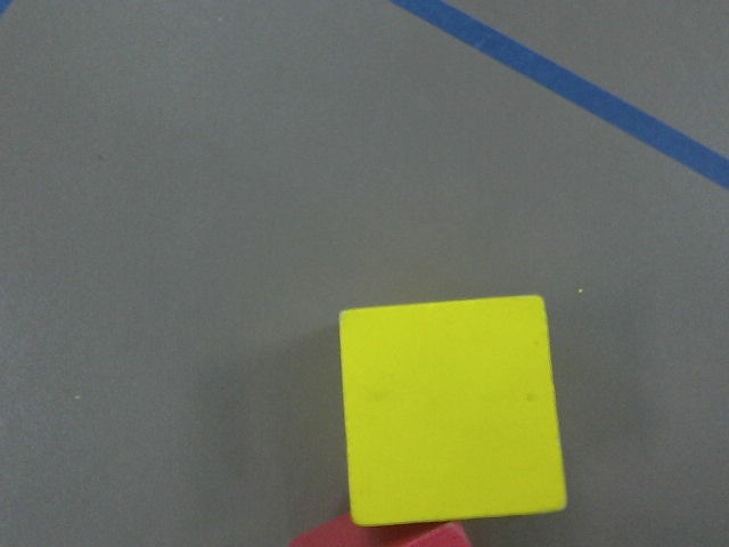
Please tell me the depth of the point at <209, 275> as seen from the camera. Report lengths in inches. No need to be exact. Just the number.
7
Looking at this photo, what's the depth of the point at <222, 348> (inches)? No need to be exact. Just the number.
7
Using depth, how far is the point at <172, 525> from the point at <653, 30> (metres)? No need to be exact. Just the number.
0.23
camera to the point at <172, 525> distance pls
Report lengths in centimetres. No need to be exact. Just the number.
17
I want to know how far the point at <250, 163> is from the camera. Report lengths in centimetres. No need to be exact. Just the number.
18
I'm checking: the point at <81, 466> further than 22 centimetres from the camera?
no
